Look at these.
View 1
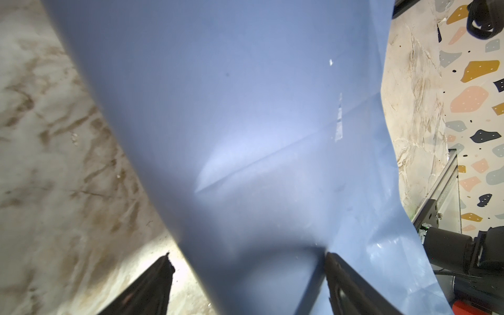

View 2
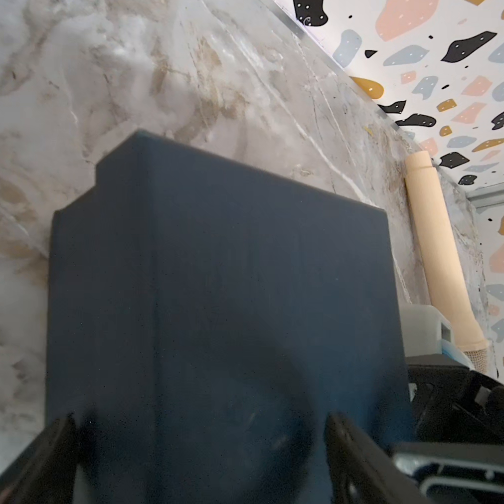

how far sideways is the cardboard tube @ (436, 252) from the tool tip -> right by 26 cm
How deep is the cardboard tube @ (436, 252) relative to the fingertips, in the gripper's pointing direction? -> 26 cm
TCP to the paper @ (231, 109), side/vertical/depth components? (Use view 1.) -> left by 0 cm, up by 8 cm and forward by 0 cm
